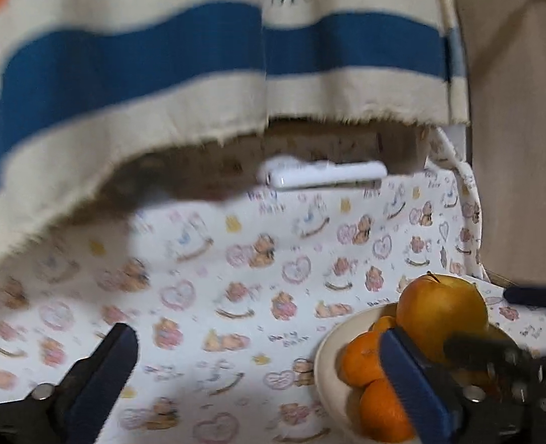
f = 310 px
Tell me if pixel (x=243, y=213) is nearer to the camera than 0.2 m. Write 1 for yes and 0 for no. 0
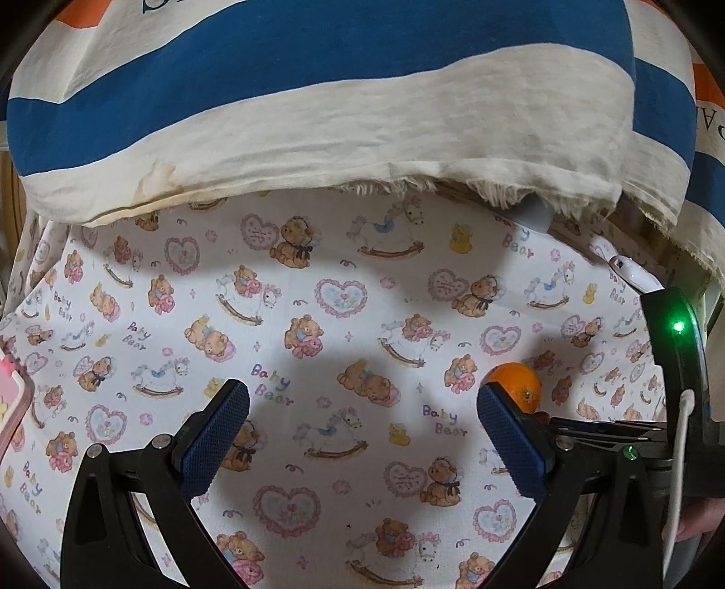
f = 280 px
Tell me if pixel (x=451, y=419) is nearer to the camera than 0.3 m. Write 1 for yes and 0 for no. 1
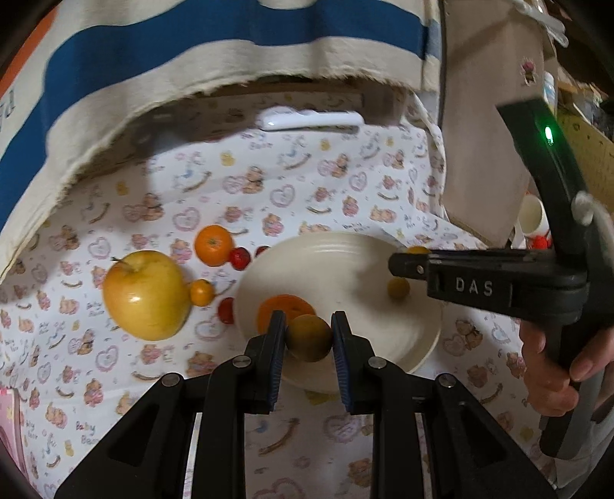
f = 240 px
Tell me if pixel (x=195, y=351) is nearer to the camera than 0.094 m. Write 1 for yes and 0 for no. 0
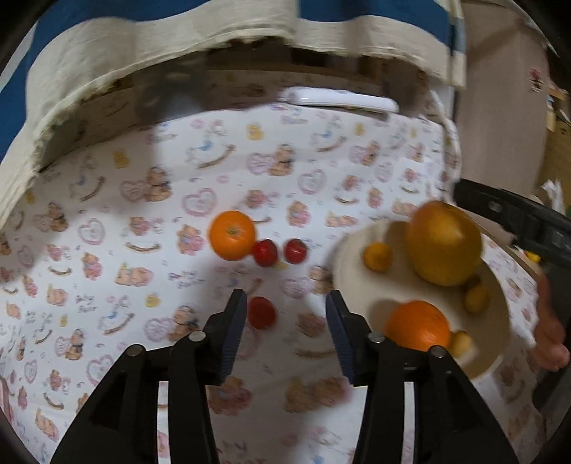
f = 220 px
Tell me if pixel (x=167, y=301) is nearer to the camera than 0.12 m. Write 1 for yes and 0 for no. 0
